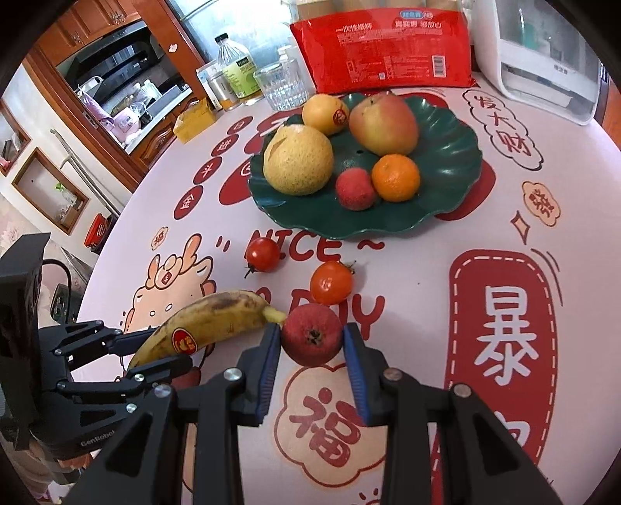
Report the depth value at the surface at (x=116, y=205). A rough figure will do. 108 centimeters
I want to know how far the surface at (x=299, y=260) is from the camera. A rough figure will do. 19 centimeters
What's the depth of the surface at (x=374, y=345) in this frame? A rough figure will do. 14 centimeters
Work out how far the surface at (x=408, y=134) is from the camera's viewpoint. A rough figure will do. 17 centimeters
